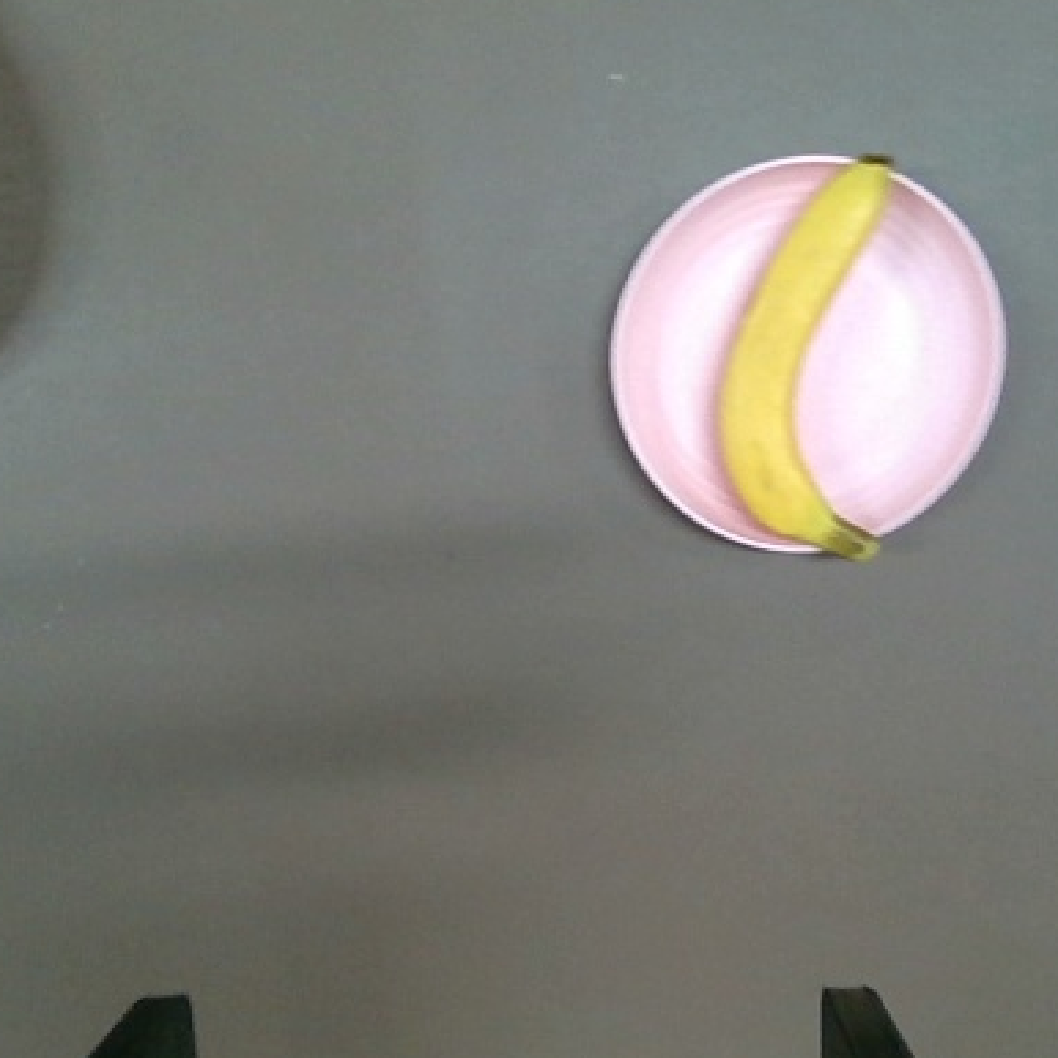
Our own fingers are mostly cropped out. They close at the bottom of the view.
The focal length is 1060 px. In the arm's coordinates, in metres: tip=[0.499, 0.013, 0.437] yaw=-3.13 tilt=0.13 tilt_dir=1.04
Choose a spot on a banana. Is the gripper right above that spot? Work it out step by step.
Banana: pixel (757, 398)
Spot straight below the gripper: (605, 548)
Gap right in the image ≈ 0.078 m
Gap up in the image ≈ 0.081 m
Image right, in the arm's axes = (cos(yaw), sin(yaw)) = (cos(-3.13), sin(-3.13)) = (-1.000, -0.012)
Image up, in the arm's axes = (-sin(yaw), cos(yaw)) = (0.012, -1.000)
Move = gap right × image right + gap up × image up = 0.078 × (-1.000, -0.012) + 0.081 × (0.012, -1.000) = (-0.077, -0.082) m
New position = tip + move = (0.499, 0.013) + (-0.077, -0.082) = (0.422, -0.069) m
Length of the move = √((-0.077)² + (-0.082)²) = 0.112 m
Lined up (within 0.02 m)? 0.112 ≥ 0.02, so no
